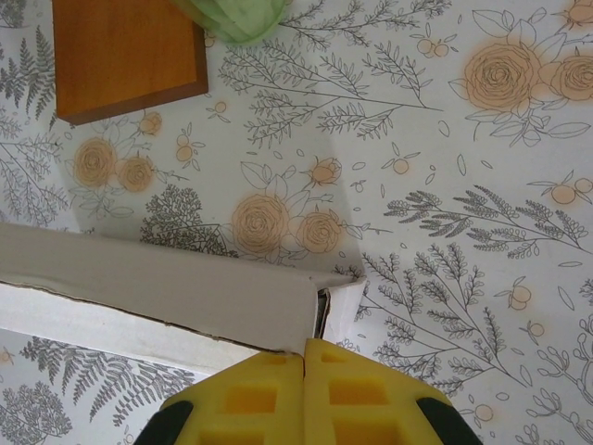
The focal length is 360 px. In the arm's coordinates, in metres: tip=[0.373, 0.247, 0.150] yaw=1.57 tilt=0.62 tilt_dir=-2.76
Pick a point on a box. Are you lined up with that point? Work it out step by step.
Box: at (195, 311)
Spot straight below the gripper: (356, 307)
Gap right in the picture: about -0.026 m
Gap up in the picture: about 0.013 m
Picture right, in the arm's axes = (cos(yaw), sin(yaw)) = (cos(1.57), sin(1.57)) = (0.001, 1.000)
Picture up, in the arm's axes = (-sin(yaw), cos(yaw)) = (-1.000, 0.001)
Move = gap right * picture right + gap up * picture up = -0.026 * (0.001, 1.000) + 0.013 * (-1.000, 0.001) = (-0.013, -0.026) m
New position = tip + move = (0.373, 0.247) + (-0.013, -0.026) = (0.360, 0.221) m
Length of the move = sqrt((-0.013)^2 + (-0.026)^2) = 0.029 m
Lined up (within 0.02 m)? 0.029 >= 0.02, so no
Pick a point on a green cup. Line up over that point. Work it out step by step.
Green cup: at (242, 22)
Spot straight below the gripper: (356, 307)
Gap right in the picture: about -0.061 m
Gap up in the picture: about 0.177 m
Picture right, in the arm's axes = (cos(yaw), sin(yaw)) = (cos(1.57), sin(1.57)) = (0.001, 1.000)
Picture up, in the arm's axes = (-sin(yaw), cos(yaw)) = (-1.000, 0.001)
Move = gap right * picture right + gap up * picture up = -0.061 * (0.001, 1.000) + 0.177 * (-1.000, 0.001) = (-0.177, -0.061) m
New position = tip + move = (0.373, 0.247) + (-0.177, -0.061) = (0.196, 0.186) m
Length of the move = sqrt((-0.177)^2 + (-0.061)^2) = 0.187 m
Lined up to begin with (within 0.02 m)? 0.187 >= 0.02, so no
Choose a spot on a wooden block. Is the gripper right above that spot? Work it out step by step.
Wooden block: at (131, 55)
Spot straight below the gripper: (356, 307)
Gap right in the picture: about -0.152 m
Gap up in the picture: about 0.179 m
Picture right, in the arm's axes = (cos(yaw), sin(yaw)) = (cos(1.57), sin(1.57)) = (0.001, 1.000)
Picture up, in the arm's axes = (-sin(yaw), cos(yaw)) = (-1.000, 0.001)
Move = gap right * picture right + gap up * picture up = -0.152 * (0.001, 1.000) + 0.179 * (-1.000, 0.001) = (-0.179, -0.152) m
New position = tip + move = (0.373, 0.247) + (-0.179, -0.152) = (0.194, 0.095) m
Length of the move = sqrt((-0.179)^2 + (-0.152)^2) = 0.235 m
Lined up (within 0.02 m)? 0.235 >= 0.02, so no
